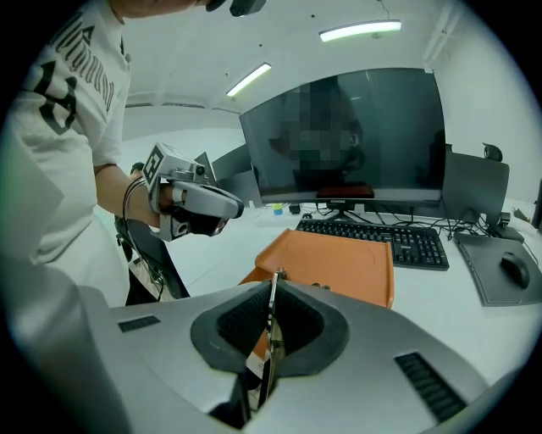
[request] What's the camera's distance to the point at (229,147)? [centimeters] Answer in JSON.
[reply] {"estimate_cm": 363.5}
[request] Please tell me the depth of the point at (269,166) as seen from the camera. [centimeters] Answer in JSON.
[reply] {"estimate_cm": 44.8}
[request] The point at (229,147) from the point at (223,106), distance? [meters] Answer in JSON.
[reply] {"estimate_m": 1.497}
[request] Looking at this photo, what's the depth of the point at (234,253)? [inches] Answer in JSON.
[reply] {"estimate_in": 17.2}
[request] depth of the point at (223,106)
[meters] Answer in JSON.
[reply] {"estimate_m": 3.287}
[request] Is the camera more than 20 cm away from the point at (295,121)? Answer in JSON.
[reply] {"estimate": true}
